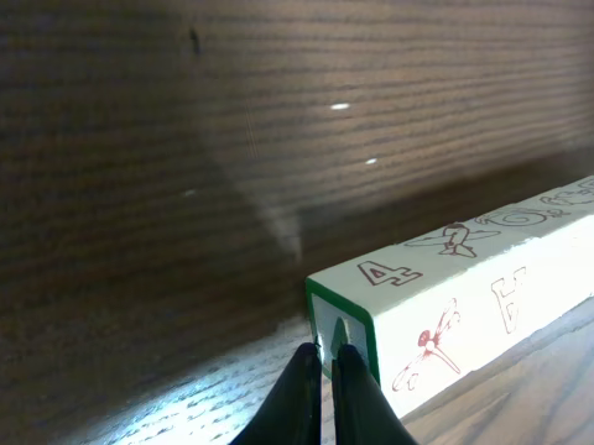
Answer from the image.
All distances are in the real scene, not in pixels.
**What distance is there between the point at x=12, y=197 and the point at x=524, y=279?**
118 millimeters

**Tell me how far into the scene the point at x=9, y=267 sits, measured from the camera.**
76 millimeters

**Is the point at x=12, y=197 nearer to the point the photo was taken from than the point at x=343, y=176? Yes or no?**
yes

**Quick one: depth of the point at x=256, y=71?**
92 millimeters

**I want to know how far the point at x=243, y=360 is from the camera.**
102 millimeters

